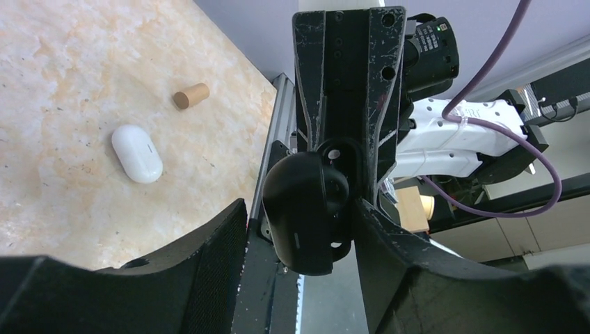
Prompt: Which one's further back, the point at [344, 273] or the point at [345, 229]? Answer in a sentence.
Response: That would be the point at [344, 273].

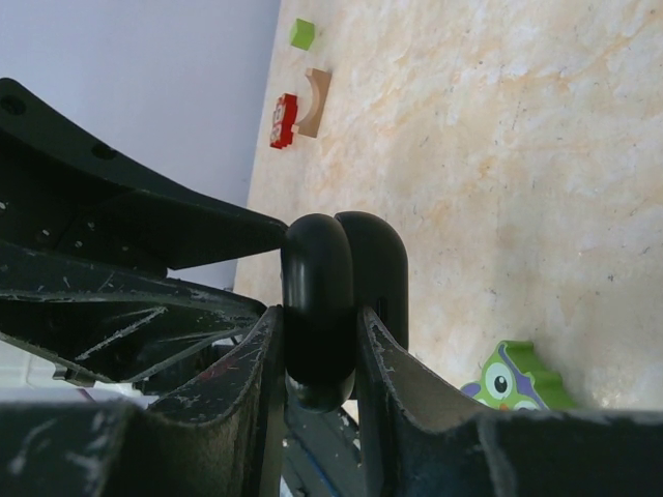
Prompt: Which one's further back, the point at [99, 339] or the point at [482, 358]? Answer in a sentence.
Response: That would be the point at [482, 358].

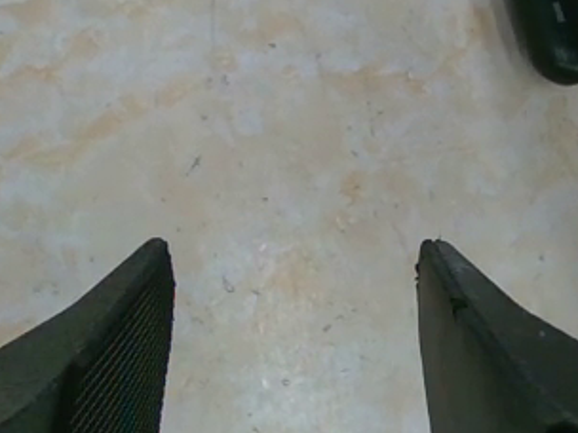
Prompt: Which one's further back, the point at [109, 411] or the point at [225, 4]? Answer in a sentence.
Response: That would be the point at [225, 4].

